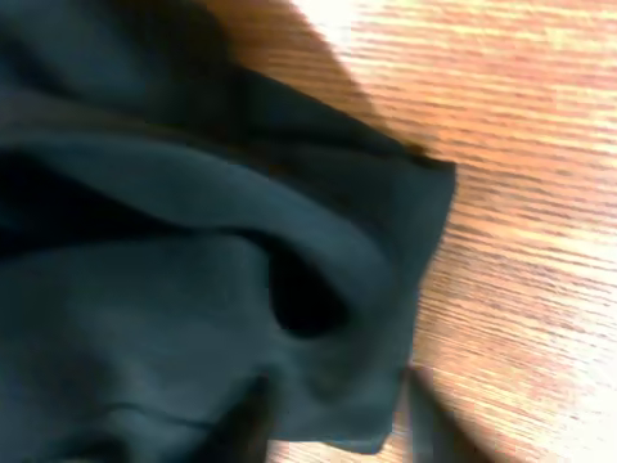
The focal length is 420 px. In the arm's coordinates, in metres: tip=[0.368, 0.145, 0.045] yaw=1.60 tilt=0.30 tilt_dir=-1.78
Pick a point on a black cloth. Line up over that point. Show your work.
Black cloth: pixel (192, 224)
Going straight down, the gripper lands at: (388, 288)
Offset right in the image ≈ -0.062 m
Offset up in the image ≈ 0.020 m
Image right, in the arm's axes = (cos(yaw), sin(yaw)) = (cos(1.60), sin(1.60)) = (-0.029, 1.000)
Image up, in the arm's axes = (-sin(yaw), cos(yaw)) = (-1.000, -0.029)
Move = offset right × image right + offset up × image up = -0.062 × (-0.029, 1.000) + 0.020 × (-1.000, -0.029) = (-0.018, -0.063) m
Goal = tip + move = (0.368, 0.145) + (-0.018, -0.063) = (0.350, 0.082) m
Length of the move = √((-0.018)² + (-0.063)²) = 0.066 m
Lined up before moving (within 0.02 m)? 0.066 ≥ 0.02, so no
